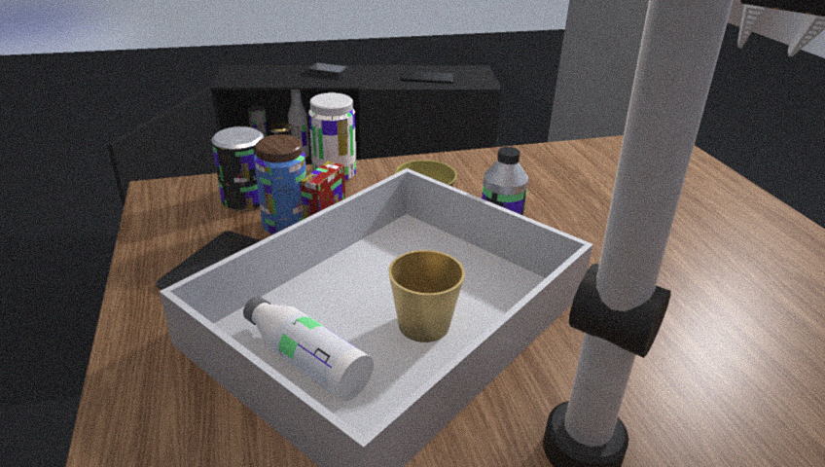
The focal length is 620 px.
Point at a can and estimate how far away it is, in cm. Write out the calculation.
Pixel: (236, 167)
Opposite edges: (237, 126), (237, 210)
Span in the image = 210 - 126 = 84 px
Physical span ≈ 12.5 cm
Depth = focal length * physical span / span in the image = 620 * 12.5 / 84 = 92.3 cm
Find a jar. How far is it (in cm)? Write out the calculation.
Pixel: (279, 181)
Opposite edges: (258, 186), (299, 181)
Span in the image = sqrt((299 - 258)^2 + (186 - 181)^2) = 41 px
Physical span ≈ 5.7 cm
Depth = focal length * physical span / span in the image = 620 * 5.7 / 41 = 86.2 cm
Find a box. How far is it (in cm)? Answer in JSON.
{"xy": [323, 188], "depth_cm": 86.0}
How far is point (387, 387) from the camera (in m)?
0.648
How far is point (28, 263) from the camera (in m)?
2.400
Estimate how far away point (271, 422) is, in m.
0.600
